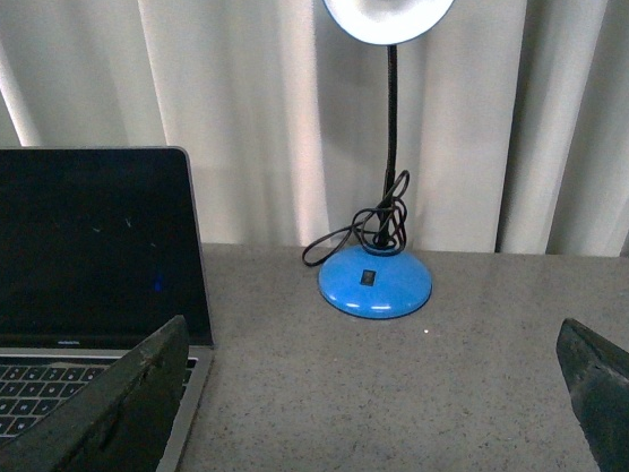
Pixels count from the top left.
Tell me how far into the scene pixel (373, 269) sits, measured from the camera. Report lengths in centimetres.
53.7
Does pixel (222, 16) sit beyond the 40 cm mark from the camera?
yes
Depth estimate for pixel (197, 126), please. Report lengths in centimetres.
56.2
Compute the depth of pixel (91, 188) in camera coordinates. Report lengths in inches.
15.3
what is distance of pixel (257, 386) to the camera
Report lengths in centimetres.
43.2
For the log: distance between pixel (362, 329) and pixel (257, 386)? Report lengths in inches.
5.2
